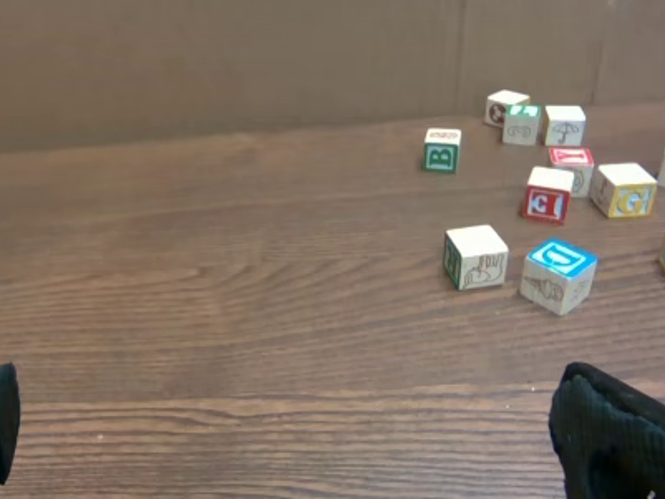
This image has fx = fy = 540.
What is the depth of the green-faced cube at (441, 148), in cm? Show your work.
Physical span ≈ 3.7 cm
Opposite edges: (440, 172), (443, 130)
Span in the image = sqrt((443 - 440)^2 + (172 - 130)^2) = 42 px
Distance = focal length * physical span / span in the image = 540 * 3.7 / 42 = 47.6 cm
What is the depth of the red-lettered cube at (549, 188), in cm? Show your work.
Physical span ≈ 3.8 cm
Opposite edges: (543, 219), (553, 170)
Span in the image = sqrt((553 - 543)^2 + (219 - 170)^2) = 50 px
Distance = focal length * physical span / span in the image = 540 * 3.8 / 50 = 41.0 cm
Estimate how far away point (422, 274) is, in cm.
37.4
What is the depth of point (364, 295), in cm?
36.2
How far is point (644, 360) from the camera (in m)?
0.29
